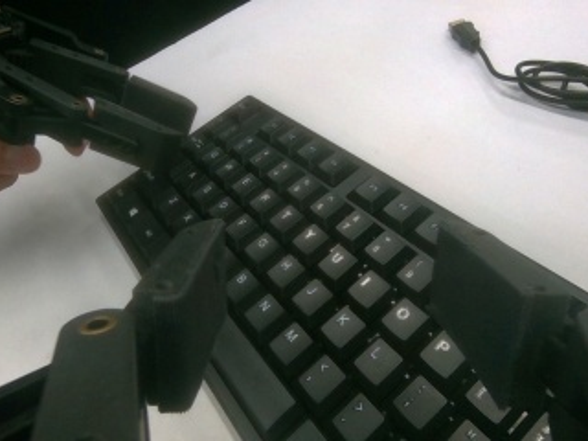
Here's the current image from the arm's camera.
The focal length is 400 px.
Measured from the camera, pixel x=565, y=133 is 22.4 centimetres away.
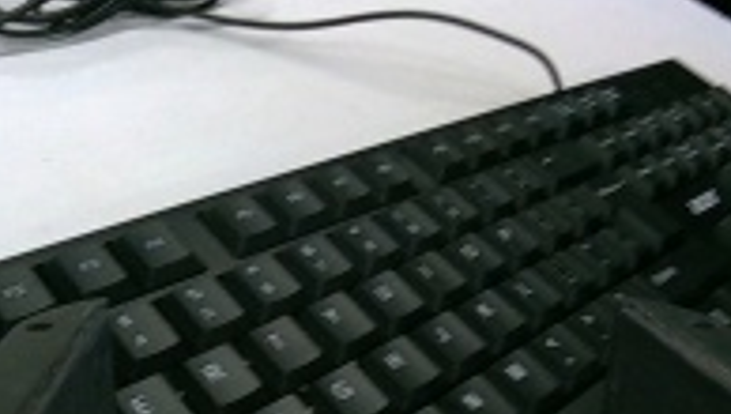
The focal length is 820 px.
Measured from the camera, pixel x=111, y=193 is 24.8 centimetres away.
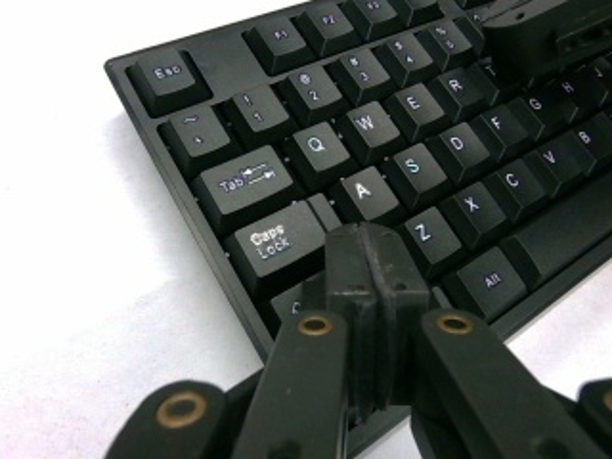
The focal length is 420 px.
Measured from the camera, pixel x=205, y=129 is 11.7 centimetres away.
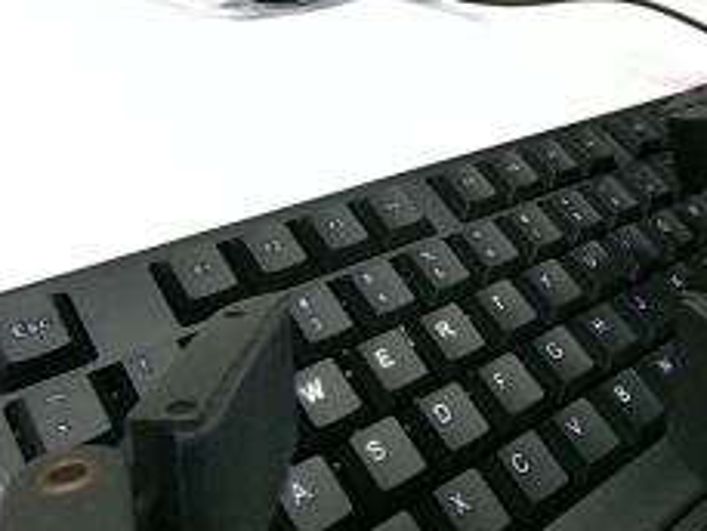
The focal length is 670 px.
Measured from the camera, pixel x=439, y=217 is 19.7 centimetres away.
